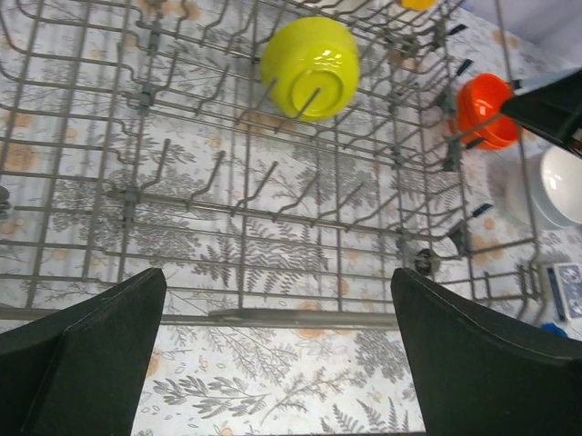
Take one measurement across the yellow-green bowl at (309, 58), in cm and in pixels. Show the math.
Real span ≈ 10.5 cm
Edges: (260, 69), (359, 69)
Span in the image = 359 - 260 = 99 px
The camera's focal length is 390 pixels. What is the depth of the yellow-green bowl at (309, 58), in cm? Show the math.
Distance from the camera = focal length · real span / span in the image = 390 · 10.5 / 99 = 41.4 cm
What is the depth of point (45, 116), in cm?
37.4
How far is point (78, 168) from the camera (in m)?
0.374
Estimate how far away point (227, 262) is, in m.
0.409
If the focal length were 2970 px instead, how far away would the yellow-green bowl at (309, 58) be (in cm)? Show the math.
Distance from the camera = focal length · real span / span in the image = 2970 · 10.5 / 99 = 315.0 cm
